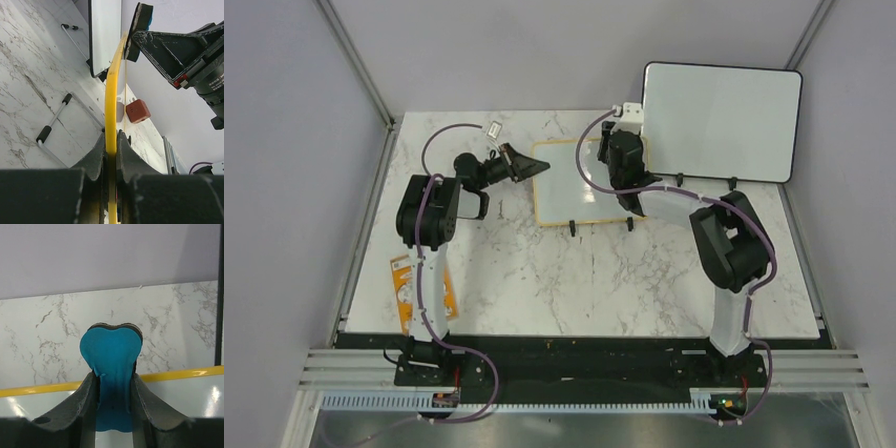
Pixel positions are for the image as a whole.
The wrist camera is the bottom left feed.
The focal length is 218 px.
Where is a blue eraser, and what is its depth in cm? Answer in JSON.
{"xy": [109, 353], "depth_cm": 12.5}
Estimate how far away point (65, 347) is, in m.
0.363
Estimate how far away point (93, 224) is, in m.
0.309
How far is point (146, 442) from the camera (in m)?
0.067
